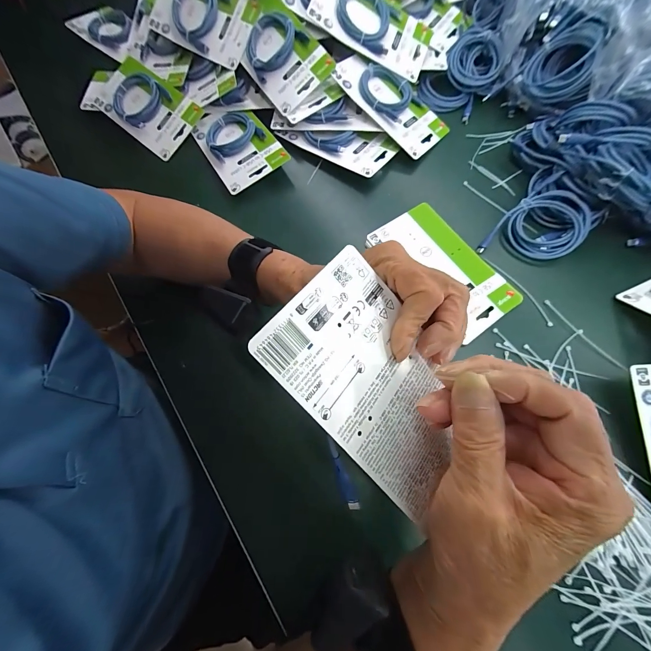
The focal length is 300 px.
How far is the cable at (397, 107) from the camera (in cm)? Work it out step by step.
Edge pixels: (345, 59), (434, 145)
Actual span: about 18.4 cm
Span in pixels = sqrt((434 - 345)^2 + (145 - 59)^2) = 124 px
Distance from the camera = focal length * actual span / span in pixels = 300 * 18.4 / 124 = 44.5 cm
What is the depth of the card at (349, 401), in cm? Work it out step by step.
Edge pixels: (289, 301), (447, 465)
Actual span: about 14.6 cm
Span in pixels = sqrt((447 - 289)^2 + (465 - 301)^2) = 228 px
Distance from the camera = focal length * actual span / span in pixels = 300 * 14.6 / 228 = 19.2 cm
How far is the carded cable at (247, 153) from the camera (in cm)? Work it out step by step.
Edge pixels: (214, 113), (259, 180)
Actual span: about 12.4 cm
Span in pixels = sqrt((259 - 214)^2 + (180 - 113)^2) = 81 px
Distance from the camera = focal length * actual span / span in pixels = 300 * 12.4 / 81 = 45.9 cm
